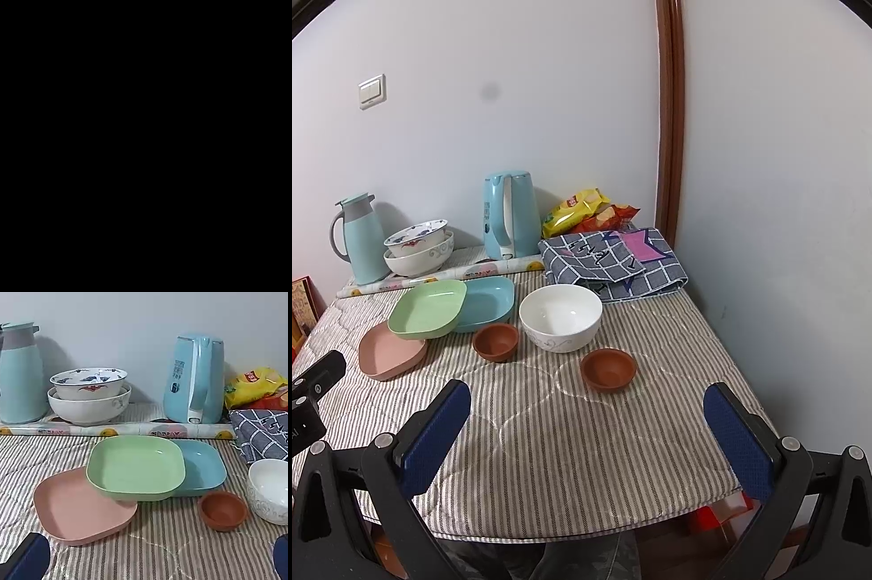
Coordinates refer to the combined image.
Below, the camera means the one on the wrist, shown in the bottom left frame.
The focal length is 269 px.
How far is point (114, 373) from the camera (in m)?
0.640
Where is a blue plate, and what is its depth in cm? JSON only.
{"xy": [201, 465], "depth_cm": 49.0}
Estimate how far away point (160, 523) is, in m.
0.383
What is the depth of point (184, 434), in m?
0.568
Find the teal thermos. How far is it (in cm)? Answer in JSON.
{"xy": [17, 374], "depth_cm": 52.4}
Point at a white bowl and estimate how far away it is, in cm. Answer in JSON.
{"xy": [282, 490], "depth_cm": 42.2}
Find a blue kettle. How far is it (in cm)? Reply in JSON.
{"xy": [195, 379], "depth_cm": 50.8}
